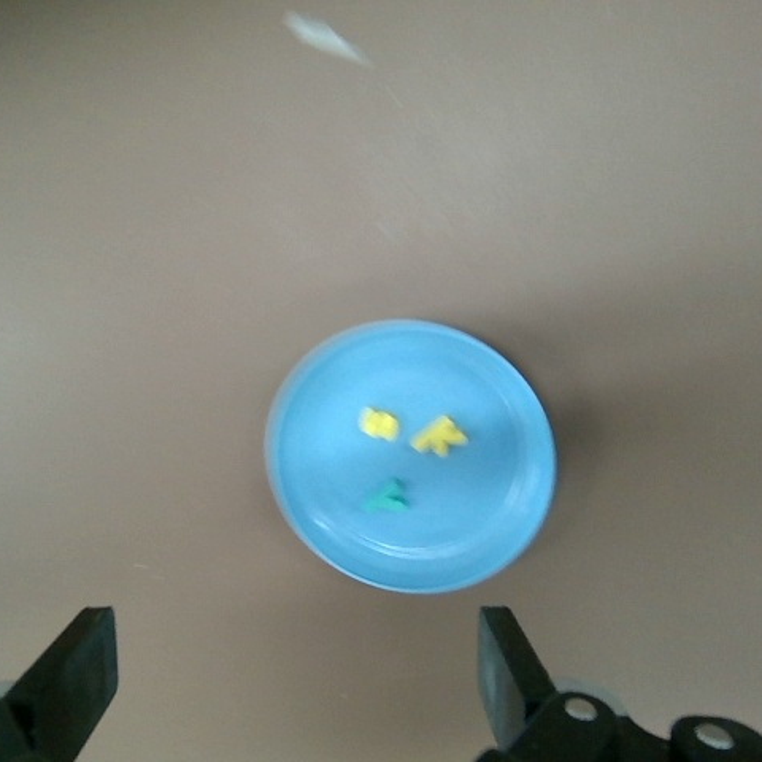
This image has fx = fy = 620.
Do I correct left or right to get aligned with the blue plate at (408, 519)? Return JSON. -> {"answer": "right"}
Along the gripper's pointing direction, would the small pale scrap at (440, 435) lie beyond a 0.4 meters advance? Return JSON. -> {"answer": false}
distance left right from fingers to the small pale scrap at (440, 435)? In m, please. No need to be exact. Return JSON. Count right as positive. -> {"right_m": 0.08}
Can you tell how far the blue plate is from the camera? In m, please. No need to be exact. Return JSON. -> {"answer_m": 0.45}
